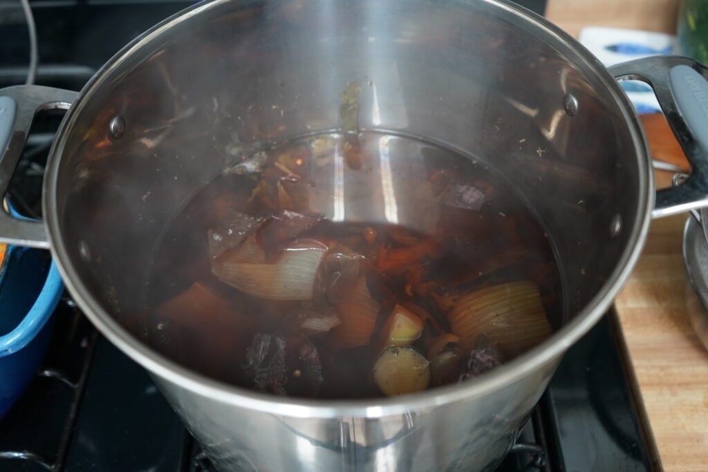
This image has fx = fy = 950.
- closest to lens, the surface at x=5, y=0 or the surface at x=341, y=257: The surface at x=341, y=257.
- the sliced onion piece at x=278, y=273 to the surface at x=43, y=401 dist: 0.16 m.
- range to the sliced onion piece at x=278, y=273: 0.57 m.
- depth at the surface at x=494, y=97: 0.60 m.
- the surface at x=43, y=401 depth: 0.57 m.
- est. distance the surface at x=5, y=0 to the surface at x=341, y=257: 0.31 m.
